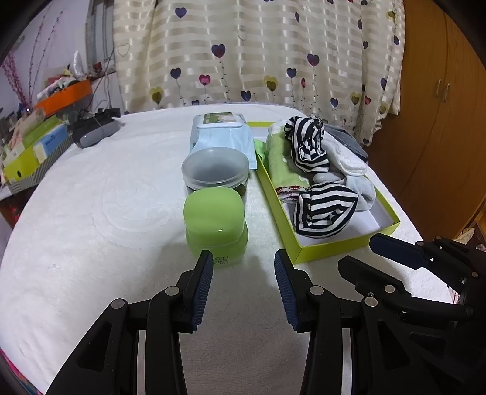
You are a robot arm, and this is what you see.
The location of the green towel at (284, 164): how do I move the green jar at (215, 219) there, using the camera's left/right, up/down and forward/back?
7.0 cm right, 5.9 cm up, 8.1 cm forward
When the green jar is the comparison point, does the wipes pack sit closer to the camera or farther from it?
farther
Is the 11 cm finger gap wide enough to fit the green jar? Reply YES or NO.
YES
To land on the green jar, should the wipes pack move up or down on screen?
down
